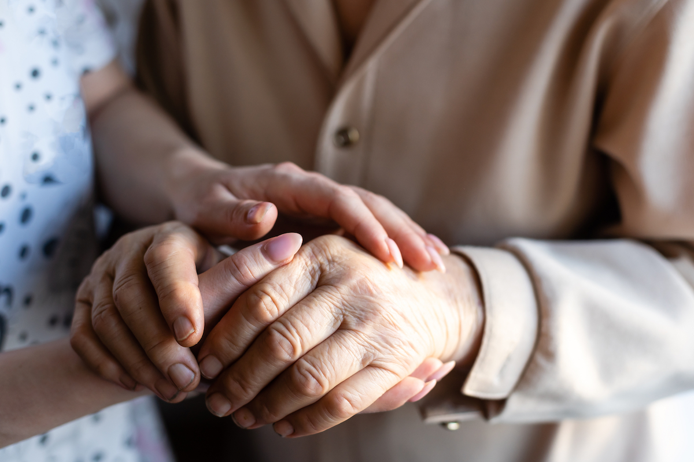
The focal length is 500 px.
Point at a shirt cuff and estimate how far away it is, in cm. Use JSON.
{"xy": [501, 323], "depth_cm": 27.6}
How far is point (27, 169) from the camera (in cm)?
32.0
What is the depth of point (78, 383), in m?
0.27
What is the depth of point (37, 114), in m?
0.32
